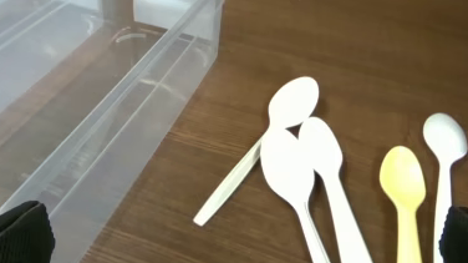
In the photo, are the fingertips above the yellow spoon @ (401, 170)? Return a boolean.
False.
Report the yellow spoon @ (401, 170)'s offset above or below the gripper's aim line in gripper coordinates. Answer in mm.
Down by 117mm.
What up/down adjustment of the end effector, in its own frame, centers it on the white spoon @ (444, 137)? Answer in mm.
Down by 117mm.
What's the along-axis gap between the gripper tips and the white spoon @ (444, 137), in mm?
217mm.
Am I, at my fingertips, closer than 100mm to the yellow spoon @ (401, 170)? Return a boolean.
False
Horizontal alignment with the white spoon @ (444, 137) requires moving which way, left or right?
Right.
